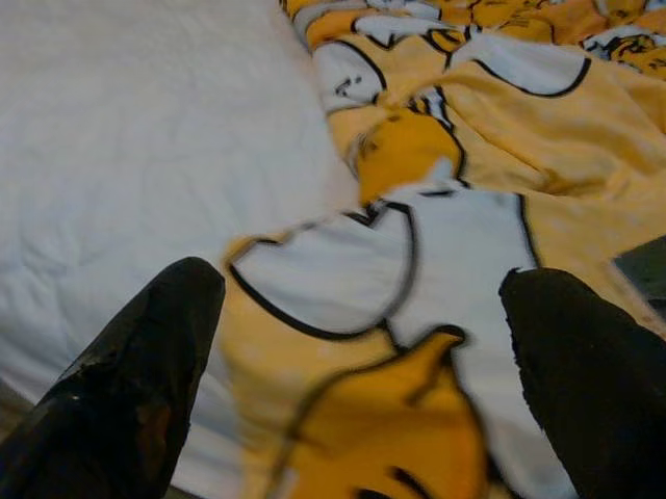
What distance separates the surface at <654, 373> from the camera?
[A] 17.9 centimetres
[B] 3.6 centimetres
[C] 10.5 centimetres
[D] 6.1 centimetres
D
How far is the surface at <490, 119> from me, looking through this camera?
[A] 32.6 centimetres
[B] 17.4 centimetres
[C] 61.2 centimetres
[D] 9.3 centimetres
A
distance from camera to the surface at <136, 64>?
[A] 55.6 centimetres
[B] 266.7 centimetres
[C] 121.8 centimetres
A
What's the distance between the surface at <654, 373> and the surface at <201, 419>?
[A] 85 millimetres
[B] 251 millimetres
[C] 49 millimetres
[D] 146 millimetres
B
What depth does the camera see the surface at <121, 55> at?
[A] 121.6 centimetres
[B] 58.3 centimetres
B
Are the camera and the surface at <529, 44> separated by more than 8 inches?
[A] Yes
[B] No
A
